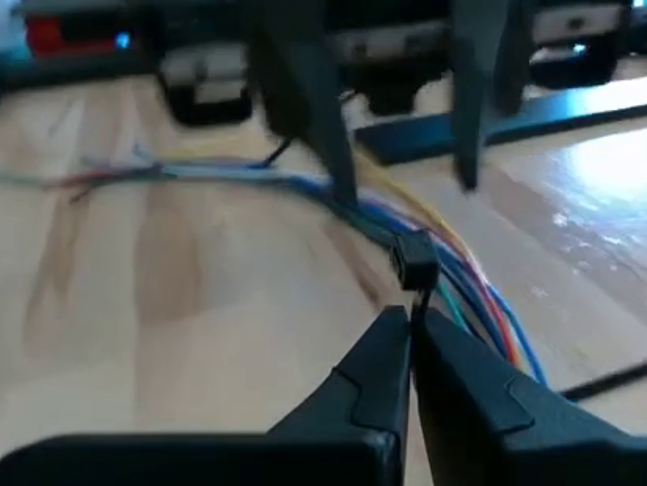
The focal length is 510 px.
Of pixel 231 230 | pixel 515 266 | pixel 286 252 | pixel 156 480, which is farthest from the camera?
pixel 231 230

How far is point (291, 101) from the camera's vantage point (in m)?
0.170

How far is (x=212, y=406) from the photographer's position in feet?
0.556

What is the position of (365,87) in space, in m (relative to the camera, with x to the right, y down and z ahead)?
(0.017, -0.064, 0.210)

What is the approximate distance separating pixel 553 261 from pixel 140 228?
0.206 meters

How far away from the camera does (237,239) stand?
0.847 ft

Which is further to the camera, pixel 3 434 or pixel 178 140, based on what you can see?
pixel 178 140

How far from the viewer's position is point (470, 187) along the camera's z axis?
0.443 feet

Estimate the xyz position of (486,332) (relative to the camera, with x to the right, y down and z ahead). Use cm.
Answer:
(5.9, 3.2, 18.0)

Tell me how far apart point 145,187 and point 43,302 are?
4.30 inches

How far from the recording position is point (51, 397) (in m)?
0.181

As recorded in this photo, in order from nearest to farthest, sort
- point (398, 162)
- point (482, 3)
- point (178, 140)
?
point (482, 3) → point (398, 162) → point (178, 140)

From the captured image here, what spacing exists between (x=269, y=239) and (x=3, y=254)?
0.134 metres

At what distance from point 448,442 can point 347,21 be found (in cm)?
15.4

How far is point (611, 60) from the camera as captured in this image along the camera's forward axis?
0.637 ft

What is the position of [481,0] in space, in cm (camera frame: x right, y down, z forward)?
(5.0, -7.7, 15.8)

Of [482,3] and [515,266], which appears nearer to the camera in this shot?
[482,3]

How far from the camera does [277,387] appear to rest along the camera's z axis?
17.4cm

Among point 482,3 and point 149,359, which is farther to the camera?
point 149,359

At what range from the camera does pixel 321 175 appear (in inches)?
12.30

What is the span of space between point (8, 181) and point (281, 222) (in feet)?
0.664

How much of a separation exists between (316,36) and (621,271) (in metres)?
0.155

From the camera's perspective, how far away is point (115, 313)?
217mm
